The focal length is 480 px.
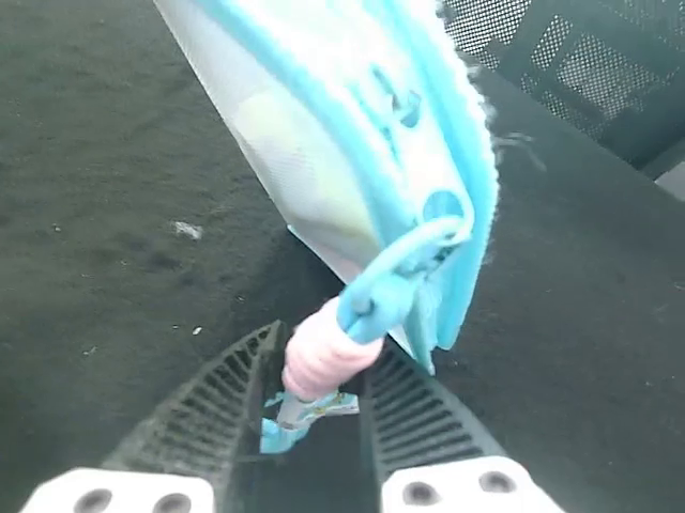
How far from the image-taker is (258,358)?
0.114 metres

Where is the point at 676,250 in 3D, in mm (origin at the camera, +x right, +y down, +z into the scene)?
(236, -2, 337)

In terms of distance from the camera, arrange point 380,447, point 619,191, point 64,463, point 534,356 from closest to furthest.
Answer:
1. point 380,447
2. point 64,463
3. point 534,356
4. point 619,191

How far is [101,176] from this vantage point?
0.901 ft

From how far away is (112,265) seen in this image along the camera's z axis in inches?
9.60

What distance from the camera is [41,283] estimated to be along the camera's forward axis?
9.13 inches

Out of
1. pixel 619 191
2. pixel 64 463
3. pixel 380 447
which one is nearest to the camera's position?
pixel 380 447

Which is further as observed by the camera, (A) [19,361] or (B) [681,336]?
(B) [681,336]

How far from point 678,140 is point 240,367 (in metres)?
0.457

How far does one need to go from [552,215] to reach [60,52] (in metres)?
0.356

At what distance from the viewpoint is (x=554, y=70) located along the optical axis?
485 mm

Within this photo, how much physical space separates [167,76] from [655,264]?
0.356m

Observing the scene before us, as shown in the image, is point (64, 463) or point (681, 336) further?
point (681, 336)

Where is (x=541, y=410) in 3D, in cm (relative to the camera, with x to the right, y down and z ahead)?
(10.3, 7.9, 24.5)

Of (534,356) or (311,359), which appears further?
(534,356)

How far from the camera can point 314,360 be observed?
11.0 cm

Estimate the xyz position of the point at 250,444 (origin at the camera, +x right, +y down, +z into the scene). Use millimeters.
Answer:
(-17, 38, 96)

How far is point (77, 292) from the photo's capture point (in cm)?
23.2

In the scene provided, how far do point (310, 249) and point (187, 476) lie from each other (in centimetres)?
19.6

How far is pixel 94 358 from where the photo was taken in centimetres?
21.6

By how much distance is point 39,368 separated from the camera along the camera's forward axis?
20.9cm

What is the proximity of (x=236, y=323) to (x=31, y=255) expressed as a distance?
0.106 m

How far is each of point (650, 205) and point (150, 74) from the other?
1.227 feet
